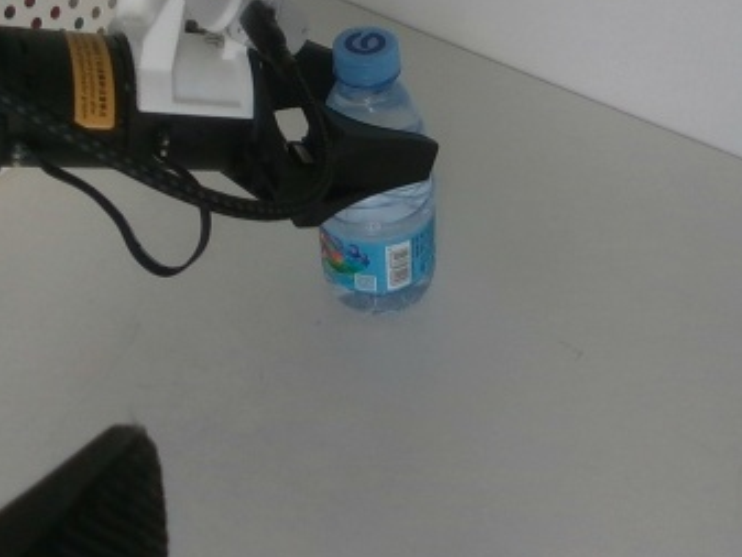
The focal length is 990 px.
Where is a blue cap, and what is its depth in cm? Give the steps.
Pixel: (364, 47)
Edges: (333, 57), (399, 57)
Apparent size = 399 - 333 = 66 px
Real size ≈ 2.9 cm
Distance from the camera = focal length * real size / apparent size = 990 * 2.9 / 66 = 43.5 cm
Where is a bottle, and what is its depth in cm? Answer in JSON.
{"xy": [379, 236], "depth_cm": 49.5}
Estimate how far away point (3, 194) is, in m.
0.650
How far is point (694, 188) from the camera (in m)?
0.648
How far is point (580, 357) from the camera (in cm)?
54.8
